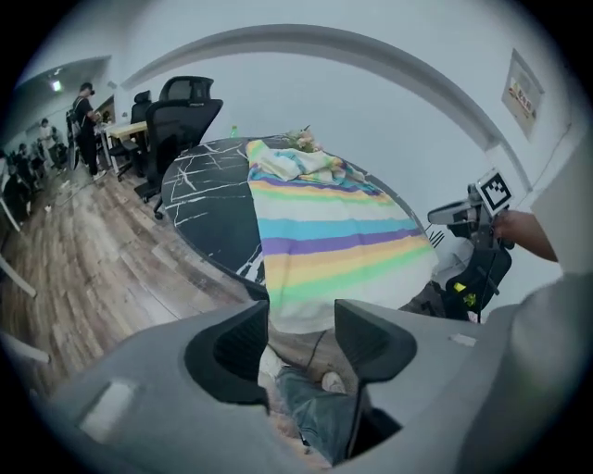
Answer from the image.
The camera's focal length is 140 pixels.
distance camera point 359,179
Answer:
0.400 m.
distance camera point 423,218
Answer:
0.975 m.
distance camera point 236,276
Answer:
0.131 m.
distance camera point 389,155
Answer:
0.811 m.
